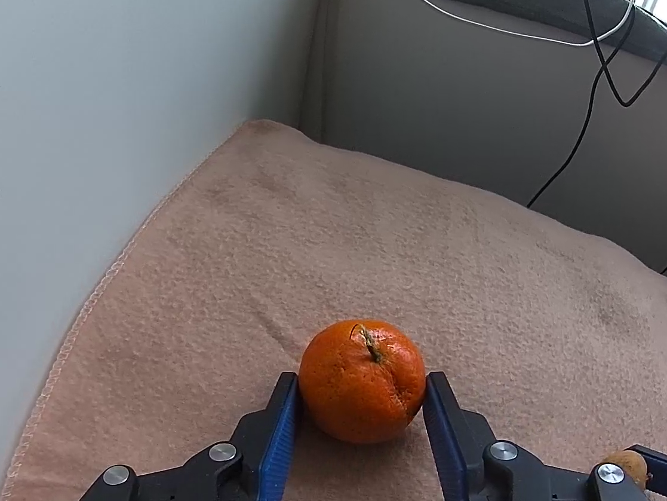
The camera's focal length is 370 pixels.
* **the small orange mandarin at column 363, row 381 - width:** 4 cm
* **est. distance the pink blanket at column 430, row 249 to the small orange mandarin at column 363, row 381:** 10 cm
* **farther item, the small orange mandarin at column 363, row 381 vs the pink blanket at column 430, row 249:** the pink blanket
